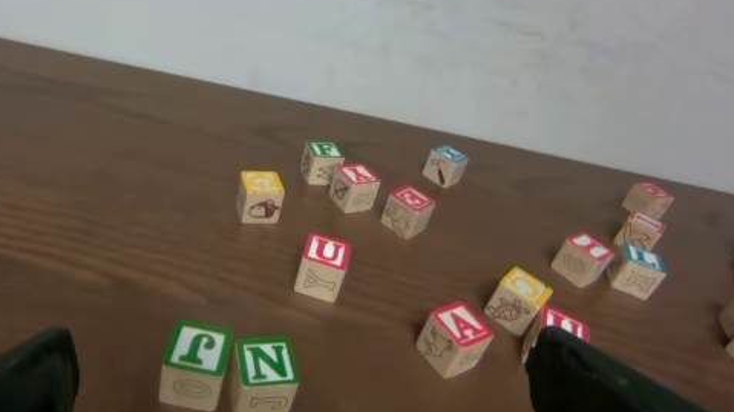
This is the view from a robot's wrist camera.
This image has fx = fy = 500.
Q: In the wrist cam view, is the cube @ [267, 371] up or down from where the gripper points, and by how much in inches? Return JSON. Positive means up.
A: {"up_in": -4.8}
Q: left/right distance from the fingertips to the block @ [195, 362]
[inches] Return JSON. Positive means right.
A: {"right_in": -2.0}
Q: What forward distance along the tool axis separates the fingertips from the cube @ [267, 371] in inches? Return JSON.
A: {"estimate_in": 4.3}
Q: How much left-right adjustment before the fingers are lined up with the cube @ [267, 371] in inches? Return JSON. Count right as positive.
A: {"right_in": -0.6}
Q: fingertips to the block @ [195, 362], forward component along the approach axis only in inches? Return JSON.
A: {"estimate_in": 4.2}
